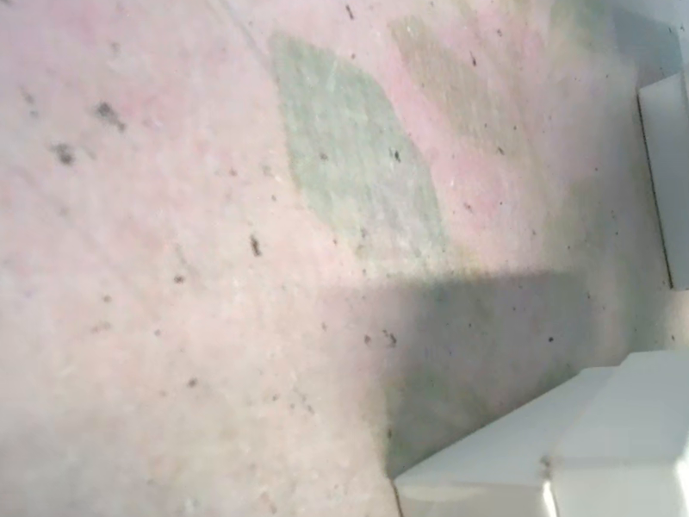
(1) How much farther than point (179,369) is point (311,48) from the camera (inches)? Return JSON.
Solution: {"estimate_in": 1.0}
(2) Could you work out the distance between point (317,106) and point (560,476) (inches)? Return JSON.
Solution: {"estimate_in": 2.6}
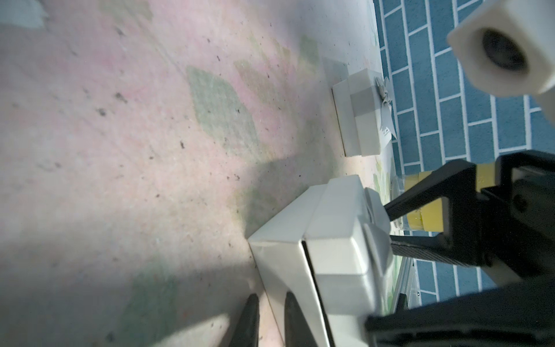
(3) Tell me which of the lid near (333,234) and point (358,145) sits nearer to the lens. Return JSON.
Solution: {"estimate": "lid near (333,234)"}
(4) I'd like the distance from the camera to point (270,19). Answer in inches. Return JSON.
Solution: {"estimate_in": 5.0}
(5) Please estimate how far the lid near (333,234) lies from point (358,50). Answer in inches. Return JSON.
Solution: {"estimate_in": 12.3}
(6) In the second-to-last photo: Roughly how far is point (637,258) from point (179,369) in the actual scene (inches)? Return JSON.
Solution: {"estimate_in": 6.4}
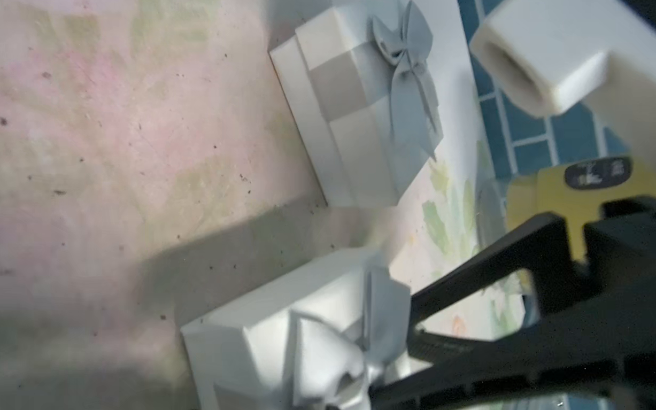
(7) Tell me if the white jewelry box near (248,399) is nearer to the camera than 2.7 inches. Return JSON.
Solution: {"estimate": false}
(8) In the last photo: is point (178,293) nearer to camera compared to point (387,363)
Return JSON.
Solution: {"estimate": true}
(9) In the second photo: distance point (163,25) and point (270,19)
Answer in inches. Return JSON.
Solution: {"estimate_in": 3.1}
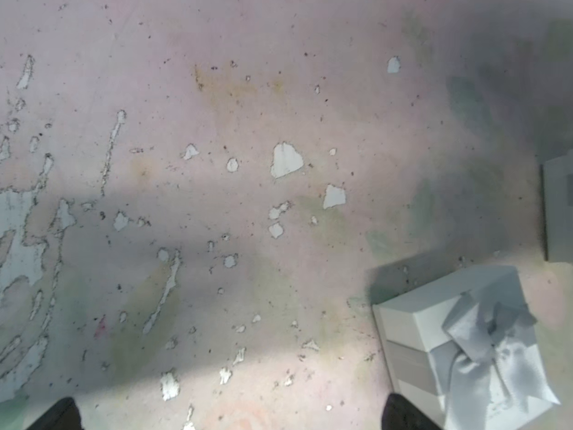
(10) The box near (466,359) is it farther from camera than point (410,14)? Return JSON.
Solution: {"estimate": false}
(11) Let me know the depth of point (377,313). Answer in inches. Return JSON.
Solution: {"estimate_in": 7.3}
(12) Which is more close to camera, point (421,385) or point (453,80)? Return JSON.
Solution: {"estimate": "point (421,385)"}
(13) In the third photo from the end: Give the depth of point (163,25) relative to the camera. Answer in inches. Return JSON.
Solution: {"estimate_in": 2.9}
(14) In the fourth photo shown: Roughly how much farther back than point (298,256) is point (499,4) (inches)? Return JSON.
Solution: {"estimate_in": 3.7}
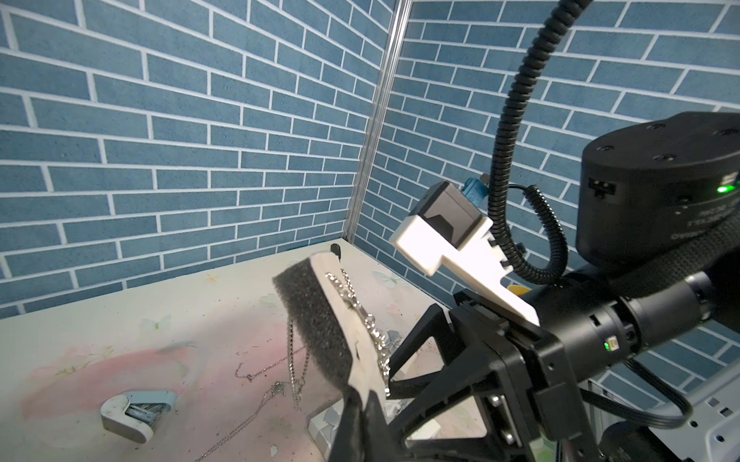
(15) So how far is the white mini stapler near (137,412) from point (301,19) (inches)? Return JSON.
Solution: {"estimate_in": 26.7}
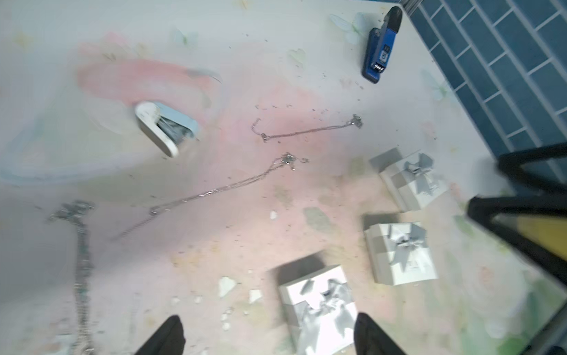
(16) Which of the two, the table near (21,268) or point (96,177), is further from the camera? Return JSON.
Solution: {"estimate": "point (96,177)"}
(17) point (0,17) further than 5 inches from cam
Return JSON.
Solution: {"estimate": true}
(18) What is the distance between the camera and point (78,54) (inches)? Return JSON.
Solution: {"estimate_in": 11.1}
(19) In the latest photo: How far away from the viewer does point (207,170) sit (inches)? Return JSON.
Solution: {"estimate_in": 11.3}
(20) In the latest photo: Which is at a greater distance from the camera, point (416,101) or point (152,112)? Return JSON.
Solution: {"estimate": "point (416,101)"}
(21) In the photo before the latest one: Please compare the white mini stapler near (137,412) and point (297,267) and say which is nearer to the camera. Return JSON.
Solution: {"estimate": "point (297,267)"}
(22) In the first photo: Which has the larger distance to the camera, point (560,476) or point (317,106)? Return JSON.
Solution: {"estimate": "point (317,106)"}
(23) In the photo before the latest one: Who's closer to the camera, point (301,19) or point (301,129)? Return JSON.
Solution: {"estimate": "point (301,19)"}
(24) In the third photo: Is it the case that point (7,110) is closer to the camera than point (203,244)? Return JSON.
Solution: {"estimate": true}
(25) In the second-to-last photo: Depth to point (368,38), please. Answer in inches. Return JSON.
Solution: {"estimate_in": 26.6}
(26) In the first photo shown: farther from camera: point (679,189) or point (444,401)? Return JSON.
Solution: {"estimate": "point (679,189)"}
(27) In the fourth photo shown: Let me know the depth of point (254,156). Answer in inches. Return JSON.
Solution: {"estimate_in": 6.5}
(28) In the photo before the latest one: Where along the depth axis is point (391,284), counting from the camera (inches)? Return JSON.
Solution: {"estimate_in": 29.2}
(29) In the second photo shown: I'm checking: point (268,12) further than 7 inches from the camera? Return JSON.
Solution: {"estimate": false}
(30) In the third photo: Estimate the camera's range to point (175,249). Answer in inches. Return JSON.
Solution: {"estimate_in": 4.0}
